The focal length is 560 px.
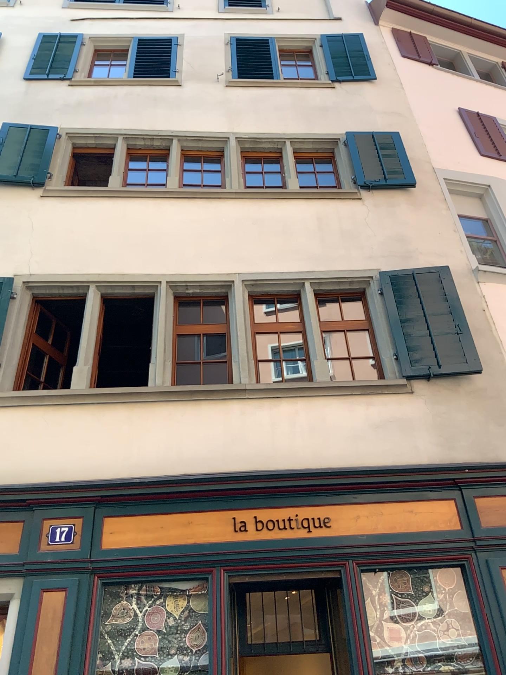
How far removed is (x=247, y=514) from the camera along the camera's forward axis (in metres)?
4.63

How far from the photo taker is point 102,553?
14.6 feet

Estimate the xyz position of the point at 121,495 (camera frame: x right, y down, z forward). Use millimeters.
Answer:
(-1091, 1313, 4633)

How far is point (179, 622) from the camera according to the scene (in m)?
4.32

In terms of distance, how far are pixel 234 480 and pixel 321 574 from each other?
1004mm

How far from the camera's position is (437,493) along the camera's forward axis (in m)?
4.70

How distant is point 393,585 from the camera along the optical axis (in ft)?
14.5

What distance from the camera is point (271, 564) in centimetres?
445

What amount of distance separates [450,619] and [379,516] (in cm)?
89

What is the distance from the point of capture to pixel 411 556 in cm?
449

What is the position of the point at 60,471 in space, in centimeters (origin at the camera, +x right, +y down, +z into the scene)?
(-163, 115, 476)

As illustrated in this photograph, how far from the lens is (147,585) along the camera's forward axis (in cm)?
443

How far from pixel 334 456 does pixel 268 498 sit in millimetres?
689

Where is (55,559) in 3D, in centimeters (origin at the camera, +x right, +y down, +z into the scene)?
(-155, 174, 439)

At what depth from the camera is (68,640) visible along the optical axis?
4.10 metres
